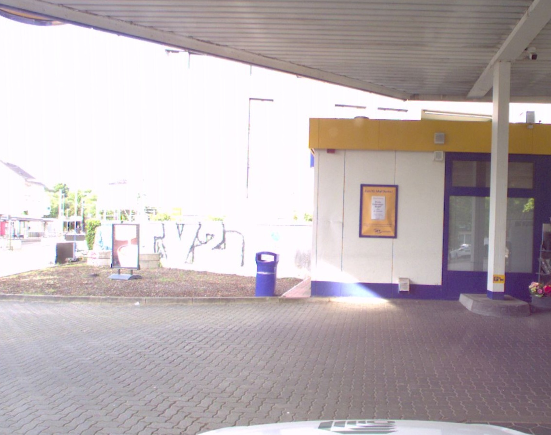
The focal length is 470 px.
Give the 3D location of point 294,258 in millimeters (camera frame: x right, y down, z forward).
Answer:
(664, 1235, 14340)

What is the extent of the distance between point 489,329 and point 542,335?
2.43 feet

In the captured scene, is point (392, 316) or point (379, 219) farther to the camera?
point (379, 219)

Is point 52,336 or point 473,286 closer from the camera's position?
point 52,336

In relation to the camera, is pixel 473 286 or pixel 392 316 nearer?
pixel 392 316

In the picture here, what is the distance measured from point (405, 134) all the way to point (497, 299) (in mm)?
3583

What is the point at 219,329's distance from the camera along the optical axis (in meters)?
7.29

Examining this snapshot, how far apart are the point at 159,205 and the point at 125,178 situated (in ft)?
68.9

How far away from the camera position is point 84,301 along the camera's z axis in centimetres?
1052

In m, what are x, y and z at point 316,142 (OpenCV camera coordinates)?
(0.88, -1.46, 9.35)

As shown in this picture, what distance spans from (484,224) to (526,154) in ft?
5.12

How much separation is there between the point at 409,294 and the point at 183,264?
448 inches

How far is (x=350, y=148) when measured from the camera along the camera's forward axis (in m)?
9.20

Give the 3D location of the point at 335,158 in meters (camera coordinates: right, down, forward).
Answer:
(1.27, -1.16, 9.39)

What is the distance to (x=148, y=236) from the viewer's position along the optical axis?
20.5 m

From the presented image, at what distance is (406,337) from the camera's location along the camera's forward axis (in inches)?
246

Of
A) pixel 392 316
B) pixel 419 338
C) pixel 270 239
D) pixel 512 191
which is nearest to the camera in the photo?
pixel 419 338

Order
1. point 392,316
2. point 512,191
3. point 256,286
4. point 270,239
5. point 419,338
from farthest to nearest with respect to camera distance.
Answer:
point 270,239, point 256,286, point 512,191, point 392,316, point 419,338

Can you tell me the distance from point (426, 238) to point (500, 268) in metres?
1.62

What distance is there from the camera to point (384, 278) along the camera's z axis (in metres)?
9.07

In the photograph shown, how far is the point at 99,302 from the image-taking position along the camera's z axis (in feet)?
34.1

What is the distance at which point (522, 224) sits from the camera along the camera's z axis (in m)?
8.65

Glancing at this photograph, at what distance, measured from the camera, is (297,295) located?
30.9 feet
